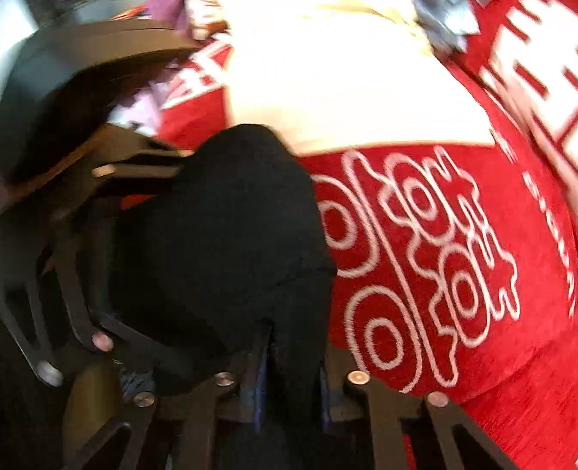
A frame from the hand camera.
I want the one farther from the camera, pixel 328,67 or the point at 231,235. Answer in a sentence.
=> In terms of distance to the camera, between pixel 328,67 and the point at 231,235 the larger belongs to pixel 328,67.
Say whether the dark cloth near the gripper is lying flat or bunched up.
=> It is bunched up, with raised folds.
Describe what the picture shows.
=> A dark gripper is at the left beside bunched black cloth with small round metallic-looking dots, next to red fabric with a pale looping pattern and a plain cream-coloured piece.
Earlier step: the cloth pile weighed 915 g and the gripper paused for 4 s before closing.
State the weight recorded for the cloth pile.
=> 915 g
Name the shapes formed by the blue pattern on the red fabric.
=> The pattern is pale cream, not blue; it forms loops and curls.
